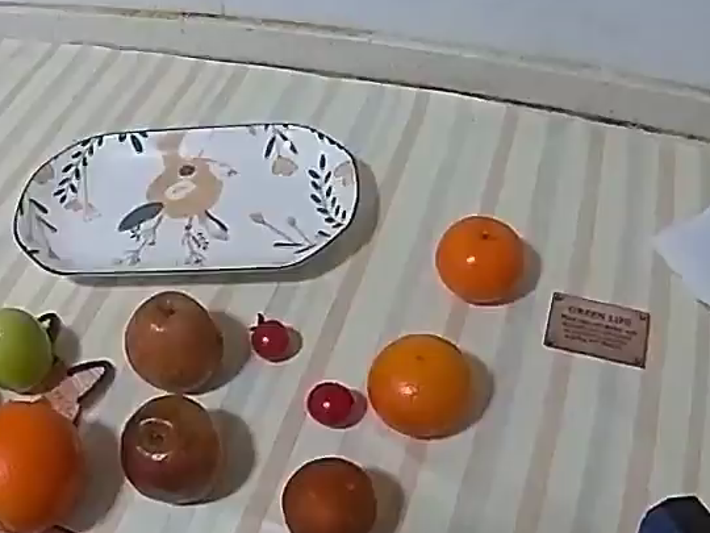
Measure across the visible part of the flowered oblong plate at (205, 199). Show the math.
True span ~ 28.0 cm
Edges: (16, 211), (356, 193)
Apparent span = sqrt((356 - 16)**2 + (211 - 193)**2) = 340 px
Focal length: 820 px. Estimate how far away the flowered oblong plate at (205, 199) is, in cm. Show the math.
Depth = focal length * true span / apparent span = 820 * 28.0 / 340 = 67.5 cm
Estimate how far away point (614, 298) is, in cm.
57.2
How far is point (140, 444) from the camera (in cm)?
47.4
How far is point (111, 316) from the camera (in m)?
0.600
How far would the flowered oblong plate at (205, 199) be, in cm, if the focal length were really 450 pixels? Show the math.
Depth = focal length * true span / apparent span = 450 * 28.0 / 340 = 37.1 cm
